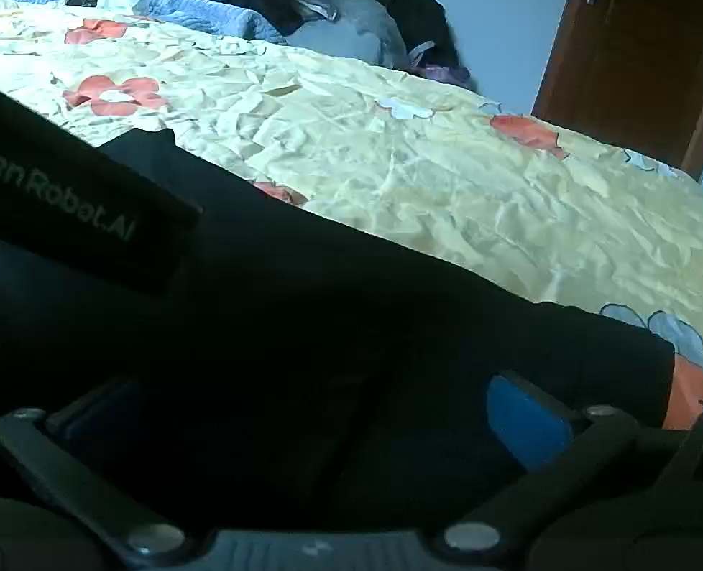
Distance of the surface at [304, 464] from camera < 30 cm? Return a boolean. true
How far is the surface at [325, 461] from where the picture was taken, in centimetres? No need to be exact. About 13 cm from the camera.
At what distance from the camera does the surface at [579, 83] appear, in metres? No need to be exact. Roughly 2.19 m from the viewpoint.
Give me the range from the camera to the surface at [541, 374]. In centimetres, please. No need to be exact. About 16 cm from the camera.
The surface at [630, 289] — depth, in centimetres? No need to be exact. 30 cm, roughly.
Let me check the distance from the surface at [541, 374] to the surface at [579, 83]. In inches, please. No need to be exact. Close to 97 in.
